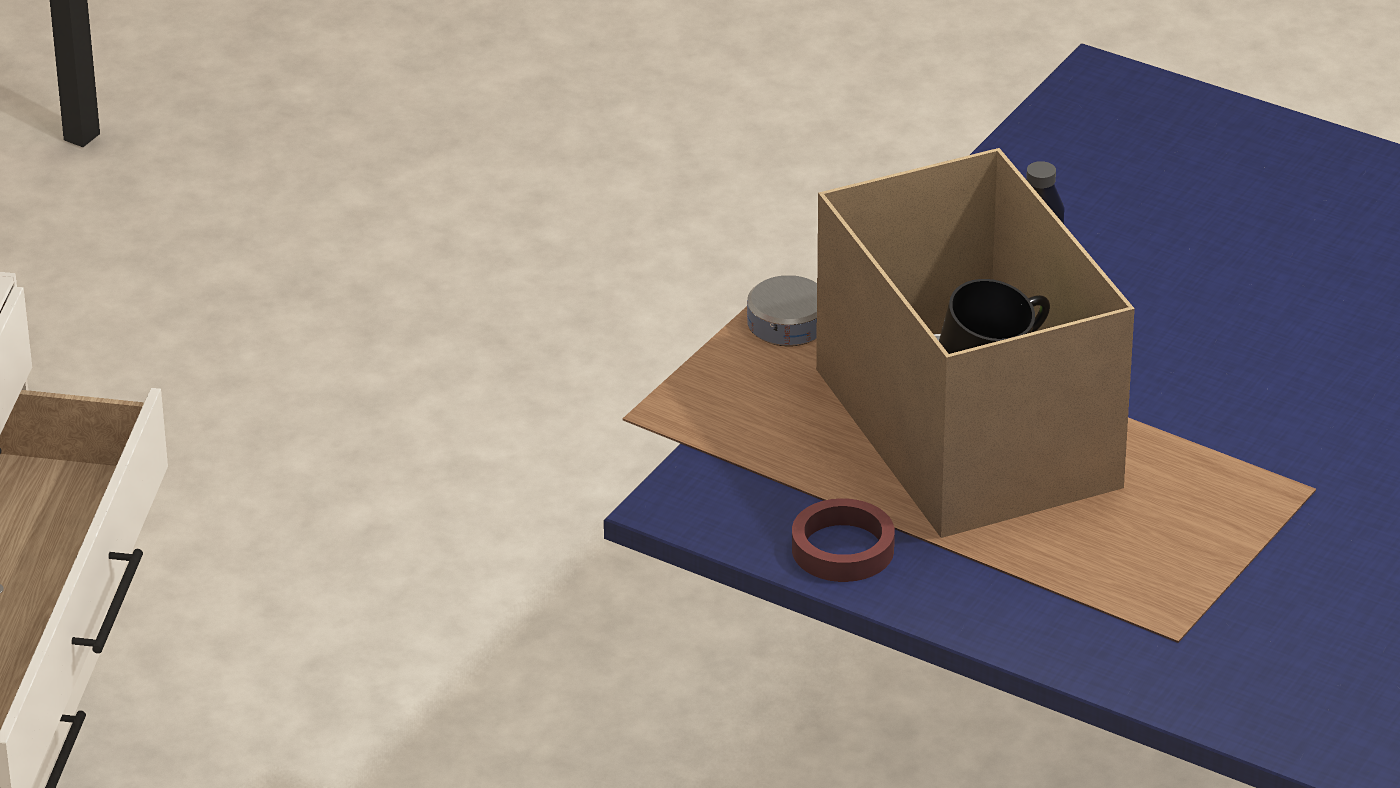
- I'm checking: the can at column 783, row 310 further than 4 meters from the camera? True or false?
- true
- Give the depth of the point at column 1391, row 354 relative to the camera. Use m. Use a full sentence.
- As far as I can tell, the point at column 1391, row 354 is 5.02 meters from the camera.
- Is the camera more than 20 meters away from the point at column 67, row 362? True or false?
- false
- Find the distance between the point at column 693, row 206 and the camera. Use m. Use a full sentence.
- From where the picture was taken, the point at column 693, row 206 is about 6.65 meters away.
- How far does the point at column 126, row 212 lie from the point of view of this shot, in m? Use a full sentence.
- The estimated depth of the point at column 126, row 212 from the camera is 6.65 meters.
- i need the depth for the point at column 588, row 767
Use m. Use a full sentence.
- The camera sees the point at column 588, row 767 at a depth of 5.74 meters.
- So how far away from us is the point at column 799, row 282 in this picture, in m? Use a full sentence.
- The distance between the lens and the point at column 799, row 282 is 5.07 meters.
